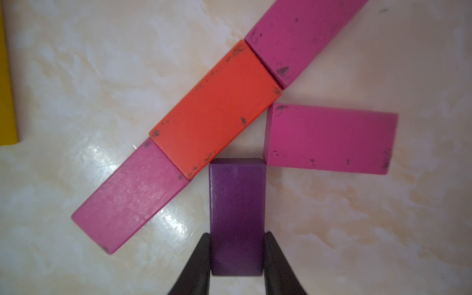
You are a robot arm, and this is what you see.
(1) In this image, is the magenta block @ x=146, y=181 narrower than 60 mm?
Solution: yes
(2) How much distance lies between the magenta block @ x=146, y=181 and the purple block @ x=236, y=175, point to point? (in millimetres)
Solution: approx. 46 mm
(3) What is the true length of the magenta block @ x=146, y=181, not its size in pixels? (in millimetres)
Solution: approx. 59 mm
